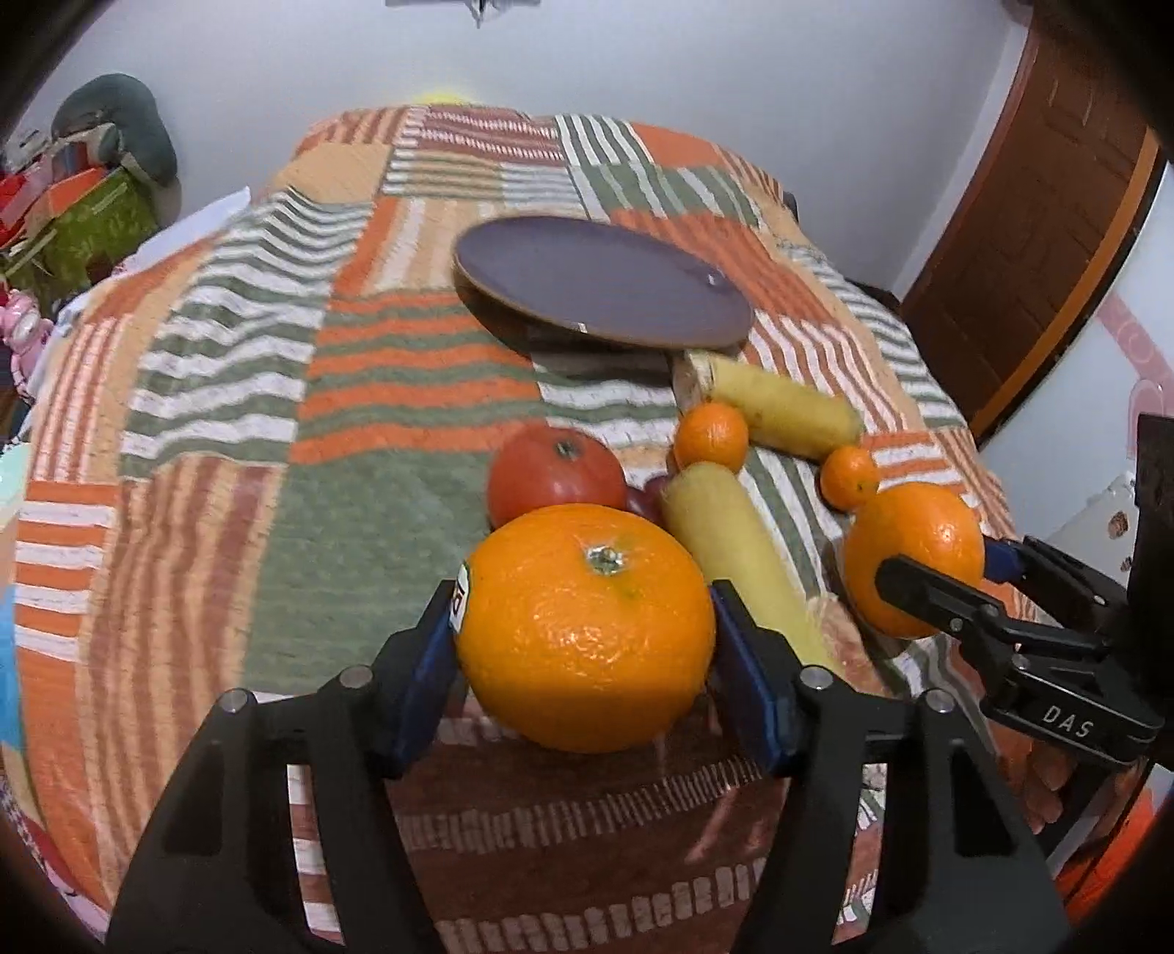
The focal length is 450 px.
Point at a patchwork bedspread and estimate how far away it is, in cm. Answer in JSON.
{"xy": [275, 419], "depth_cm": 17.0}
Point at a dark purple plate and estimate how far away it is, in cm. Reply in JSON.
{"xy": [596, 279], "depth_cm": 27.7}
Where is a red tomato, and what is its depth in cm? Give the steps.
Position in the image: (544, 465)
Endpoints: (488, 479), (617, 461)
Apparent size = sqrt((617 - 488)^2 + (479 - 461)^2) = 130 px
Actual size: about 4.4 cm
Distance = focal length * actual size / apparent size = 450 * 4.4 / 130 = 15.2 cm
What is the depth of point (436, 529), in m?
0.158
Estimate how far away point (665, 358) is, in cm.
24.5
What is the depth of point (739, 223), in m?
0.413
